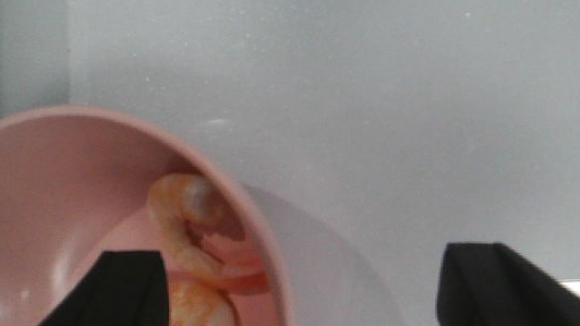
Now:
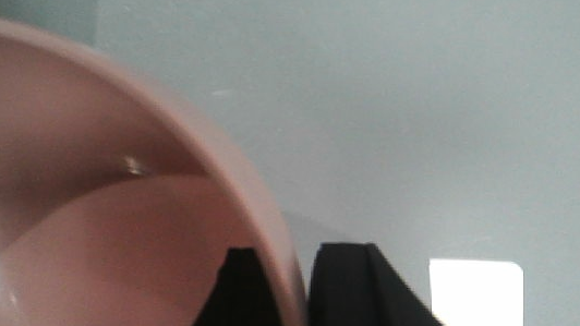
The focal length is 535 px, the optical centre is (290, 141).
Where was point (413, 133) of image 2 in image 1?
[384, 198]
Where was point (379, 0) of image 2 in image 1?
[334, 64]
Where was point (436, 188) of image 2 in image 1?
[415, 254]
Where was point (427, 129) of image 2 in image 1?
[398, 192]
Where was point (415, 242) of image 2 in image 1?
[400, 315]
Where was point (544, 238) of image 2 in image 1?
hidden
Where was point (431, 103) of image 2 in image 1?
[399, 164]
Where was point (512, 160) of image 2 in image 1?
[493, 219]
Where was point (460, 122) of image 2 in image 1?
[432, 182]
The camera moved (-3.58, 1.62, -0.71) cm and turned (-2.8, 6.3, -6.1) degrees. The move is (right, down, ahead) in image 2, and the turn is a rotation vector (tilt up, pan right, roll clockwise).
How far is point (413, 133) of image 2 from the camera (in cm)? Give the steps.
In image 1: (384, 198)
Lens distortion: small
Corrected for the turn = (384, 198) rotated by (2.8, -6.3, 6.1) degrees = (319, 178)
Parallax in x = 319 - 413 = -94 px
Pixels from centre = 319 - 290 = 29 px
Depth = (focal length * move right - pixels from centre * move ahead) / parallax = (535 * (-3.58) - 29 * (-0.71)) / (-94) = (-1915.3 - (-20.59)) / (-94) = -1894.71 / (-94) = 20.2 cm
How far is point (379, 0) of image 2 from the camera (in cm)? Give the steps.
In image 1: (334, 64)
Lens distortion: small
Corrected for the turn = (334, 64) rotated by (2.8, -6.3, 6.1) degrees = (285, 39)
Parallax in x = 285 - 379 = -94 px
Pixels from centre = 285 - 290 = -5 px
Depth = (focal length * move right - pixels from centre * move ahead) / parallax = (535 * (-3.58) - (-5) * (-0.71)) / (-94) = (-1915.3 - 3.55) / (-94) = -1918.85 / (-94) = 20.4 cm
